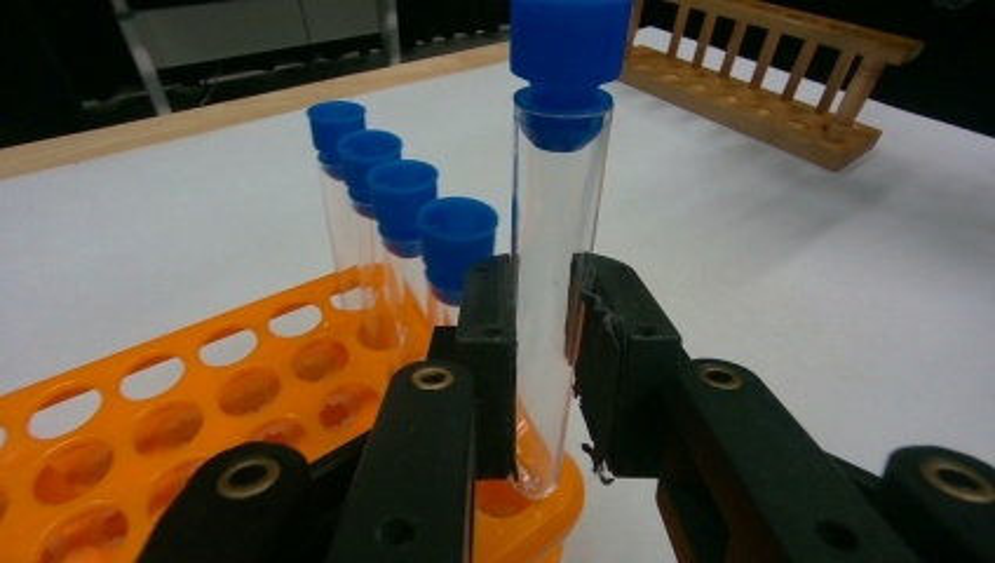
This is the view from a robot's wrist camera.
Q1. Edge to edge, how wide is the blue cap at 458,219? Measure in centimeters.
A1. Looks like 1.4 cm.

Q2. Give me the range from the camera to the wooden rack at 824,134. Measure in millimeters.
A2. Close to 386 mm.

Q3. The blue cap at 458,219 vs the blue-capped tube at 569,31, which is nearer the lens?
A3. The blue-capped tube is closer.

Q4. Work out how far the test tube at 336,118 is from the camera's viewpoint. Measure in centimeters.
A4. 14.4 cm or so.

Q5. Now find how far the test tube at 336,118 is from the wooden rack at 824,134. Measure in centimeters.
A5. It's about 38.7 cm.

